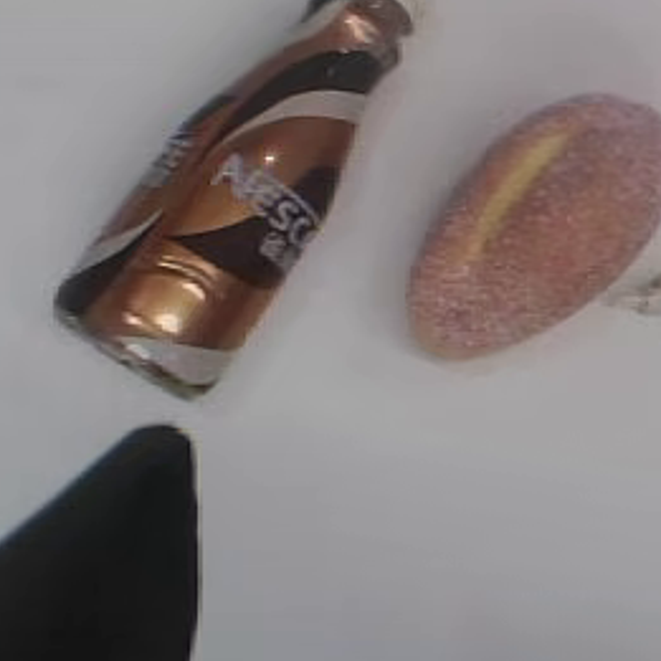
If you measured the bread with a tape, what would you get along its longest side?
10.9 centimetres
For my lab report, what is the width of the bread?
5.7 centimetres
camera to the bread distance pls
39.7 centimetres
